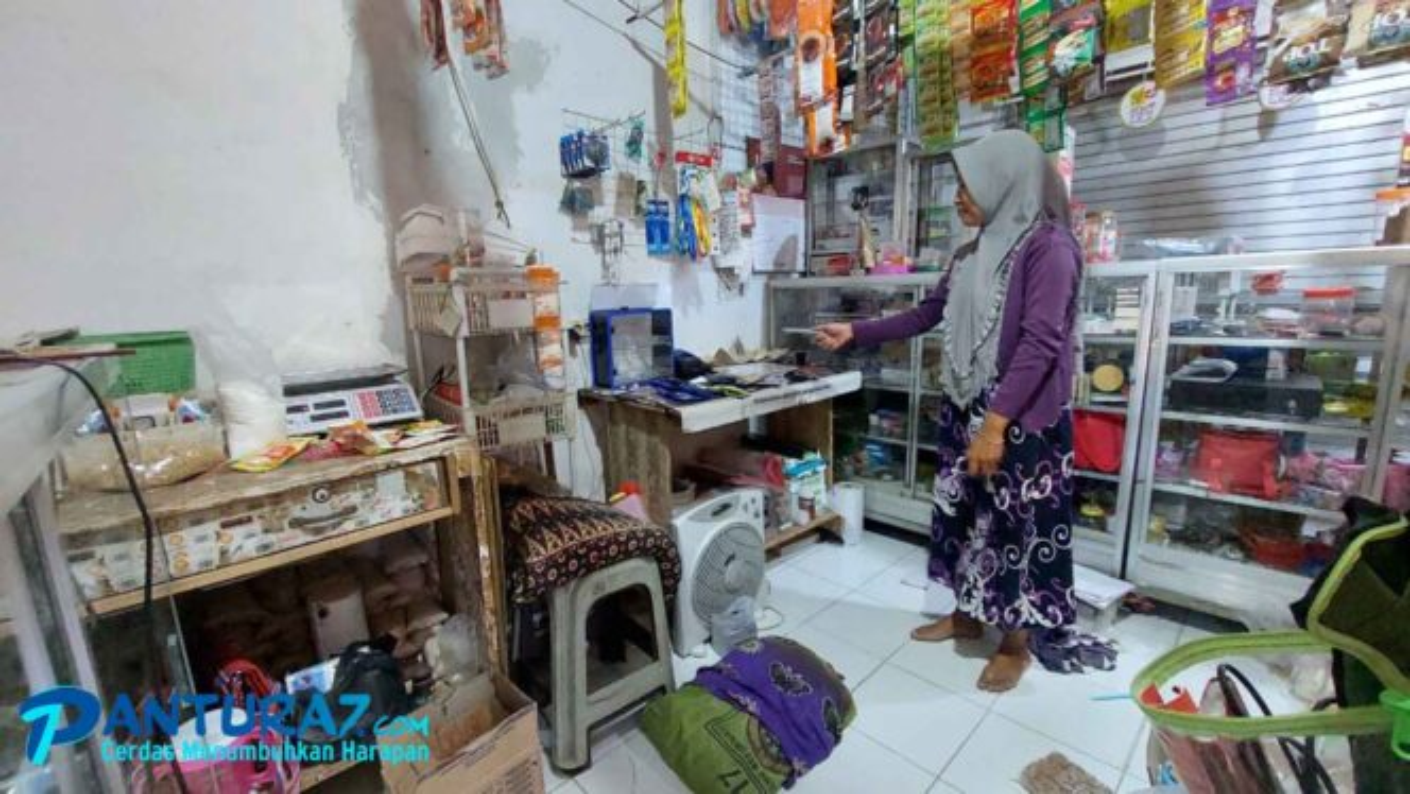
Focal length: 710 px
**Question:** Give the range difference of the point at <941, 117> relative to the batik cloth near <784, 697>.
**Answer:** about 0.67 metres

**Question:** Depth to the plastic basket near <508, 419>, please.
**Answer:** about 1.68 metres

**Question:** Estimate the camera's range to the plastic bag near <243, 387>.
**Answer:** about 1.41 metres

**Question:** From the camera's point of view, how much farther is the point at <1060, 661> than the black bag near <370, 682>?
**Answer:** about 0.46 metres

